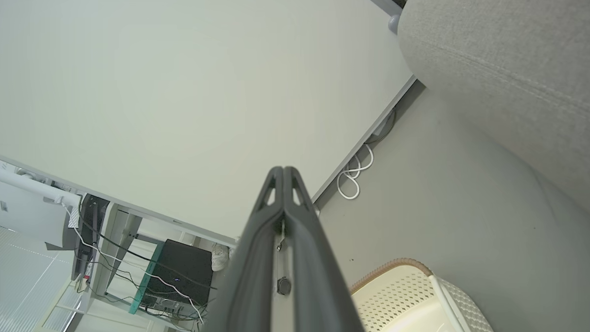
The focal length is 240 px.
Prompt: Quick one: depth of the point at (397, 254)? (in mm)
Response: 616mm

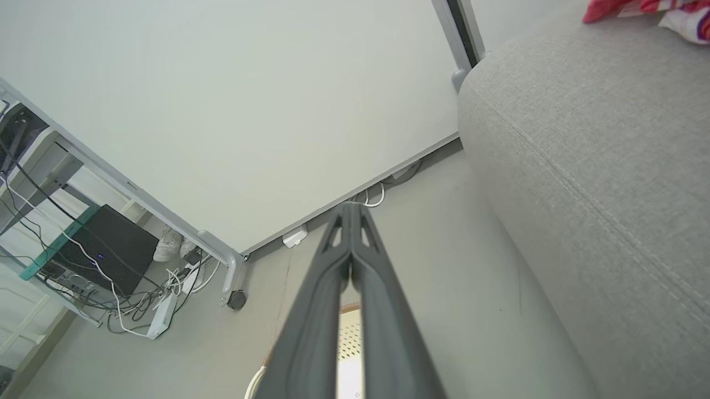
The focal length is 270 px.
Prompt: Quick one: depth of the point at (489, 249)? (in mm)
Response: 574mm

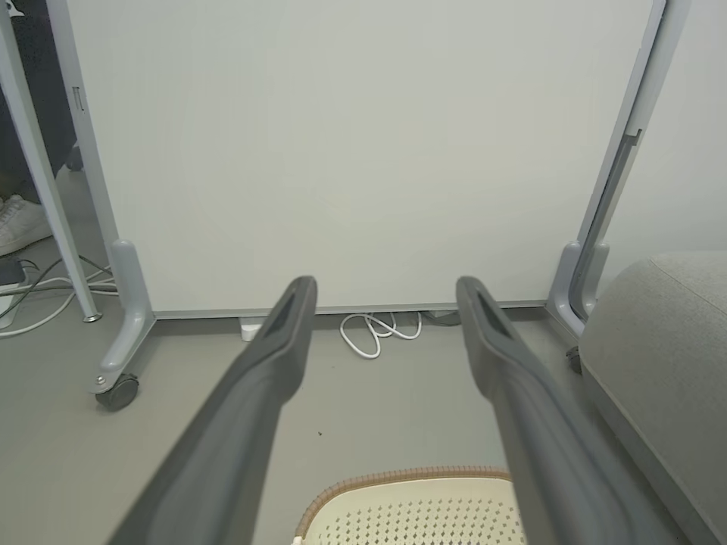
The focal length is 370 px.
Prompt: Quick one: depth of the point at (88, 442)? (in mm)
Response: 635mm

